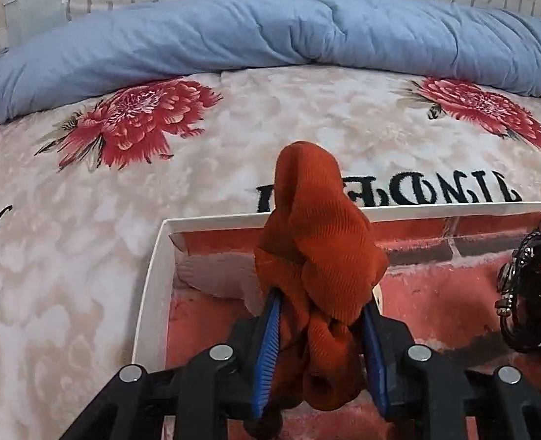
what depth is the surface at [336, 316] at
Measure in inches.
approximately 3.8 in

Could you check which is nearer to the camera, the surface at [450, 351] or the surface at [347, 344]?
the surface at [347, 344]

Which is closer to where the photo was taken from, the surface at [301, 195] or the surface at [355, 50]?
the surface at [301, 195]

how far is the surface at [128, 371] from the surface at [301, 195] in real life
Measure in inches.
approximately 3.1 in

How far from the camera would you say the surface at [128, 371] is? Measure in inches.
approximately 2.8 in

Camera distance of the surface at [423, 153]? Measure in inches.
approximately 11.4 in

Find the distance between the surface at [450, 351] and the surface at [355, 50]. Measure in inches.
approximately 19.6 in

